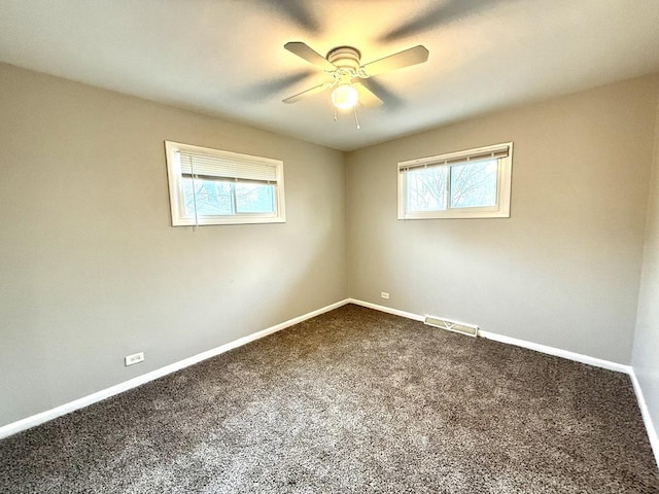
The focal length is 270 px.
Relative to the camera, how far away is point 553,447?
1558 millimetres

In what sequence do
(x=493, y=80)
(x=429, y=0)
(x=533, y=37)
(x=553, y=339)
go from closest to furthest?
(x=429, y=0) → (x=533, y=37) → (x=493, y=80) → (x=553, y=339)

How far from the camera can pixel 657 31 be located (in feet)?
5.00

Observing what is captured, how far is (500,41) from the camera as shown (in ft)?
5.25

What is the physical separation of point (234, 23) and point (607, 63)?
7.99 feet

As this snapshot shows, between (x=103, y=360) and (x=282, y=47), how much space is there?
8.55 feet

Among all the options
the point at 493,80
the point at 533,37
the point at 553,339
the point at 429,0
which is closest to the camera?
the point at 429,0

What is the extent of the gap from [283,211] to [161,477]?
2.52 metres

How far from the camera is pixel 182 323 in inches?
100

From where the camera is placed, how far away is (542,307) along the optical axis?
261cm

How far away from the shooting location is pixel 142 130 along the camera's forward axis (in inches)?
87.5

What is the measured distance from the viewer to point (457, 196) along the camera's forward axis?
312cm

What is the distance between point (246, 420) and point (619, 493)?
202 cm

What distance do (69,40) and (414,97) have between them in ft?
7.61

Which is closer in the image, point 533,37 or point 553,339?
point 533,37

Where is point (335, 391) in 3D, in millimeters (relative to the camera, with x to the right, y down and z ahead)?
(45, 1142, 2135)

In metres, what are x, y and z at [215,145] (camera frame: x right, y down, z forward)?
(-1.13, -1.00, 2.68)

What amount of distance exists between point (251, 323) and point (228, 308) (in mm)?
366

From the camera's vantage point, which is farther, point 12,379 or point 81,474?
point 12,379

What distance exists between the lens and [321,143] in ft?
12.0

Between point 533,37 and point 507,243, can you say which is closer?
point 533,37

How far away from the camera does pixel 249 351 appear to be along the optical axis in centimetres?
282

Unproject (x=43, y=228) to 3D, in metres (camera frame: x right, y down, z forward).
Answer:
(-1.95, -0.12, 1.84)
